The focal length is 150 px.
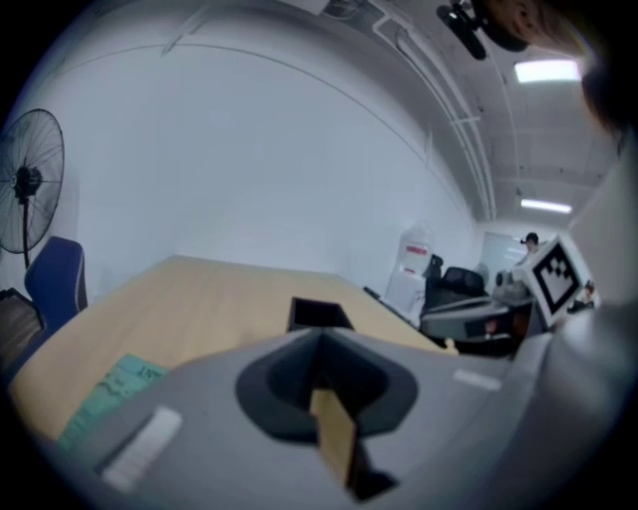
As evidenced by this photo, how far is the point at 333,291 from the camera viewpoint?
67.1 centimetres

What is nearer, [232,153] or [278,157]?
[232,153]

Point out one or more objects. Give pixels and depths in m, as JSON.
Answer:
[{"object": "holder", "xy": [320, 313], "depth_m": 0.256}]

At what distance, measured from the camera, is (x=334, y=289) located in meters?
0.702

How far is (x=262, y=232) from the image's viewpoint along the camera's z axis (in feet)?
2.611

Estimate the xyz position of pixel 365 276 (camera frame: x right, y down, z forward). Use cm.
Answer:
(38.0, 18.7, 121.4)

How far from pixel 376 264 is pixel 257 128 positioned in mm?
1278

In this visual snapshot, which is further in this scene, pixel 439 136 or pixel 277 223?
pixel 439 136

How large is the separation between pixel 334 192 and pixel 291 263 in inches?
20.87

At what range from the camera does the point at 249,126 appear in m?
0.624

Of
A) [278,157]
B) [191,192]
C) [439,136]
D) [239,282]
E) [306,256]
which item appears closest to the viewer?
[239,282]

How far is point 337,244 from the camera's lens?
1023mm

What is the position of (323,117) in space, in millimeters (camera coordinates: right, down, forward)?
(25, -897, 780)

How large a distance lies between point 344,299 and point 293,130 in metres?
0.954

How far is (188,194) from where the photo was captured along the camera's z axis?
22.88 inches

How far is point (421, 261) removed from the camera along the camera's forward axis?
117.7cm

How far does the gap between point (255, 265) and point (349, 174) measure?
0.844 meters

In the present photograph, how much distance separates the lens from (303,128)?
0.751 meters
